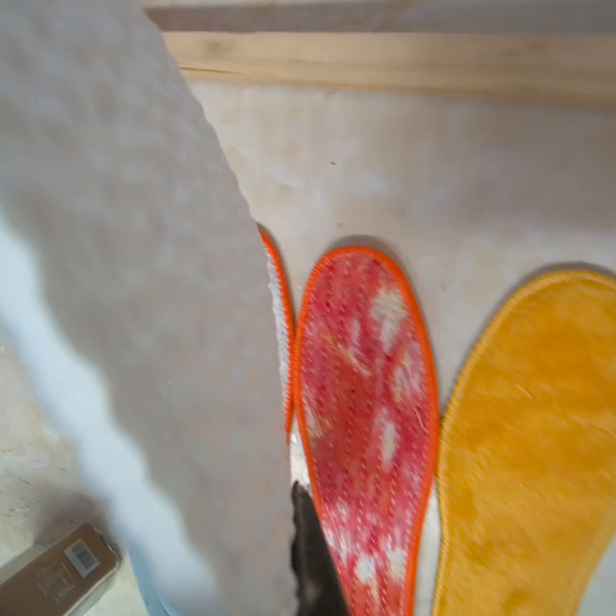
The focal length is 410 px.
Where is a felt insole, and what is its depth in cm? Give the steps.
Position in the image: (364, 367)
Edge pixels: (308, 463), (435, 447)
Apparent size = sqrt((435 - 308)^2 + (463 - 447)^2) = 128 px
Real size ≈ 6.9 cm
Distance from the camera = focal length * real size / apparent size = 410 * 6.9 / 128 = 22.1 cm
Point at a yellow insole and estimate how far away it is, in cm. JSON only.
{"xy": [550, 412], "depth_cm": 18.5}
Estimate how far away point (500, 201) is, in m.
0.193
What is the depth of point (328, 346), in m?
0.222
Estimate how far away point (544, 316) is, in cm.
18.4
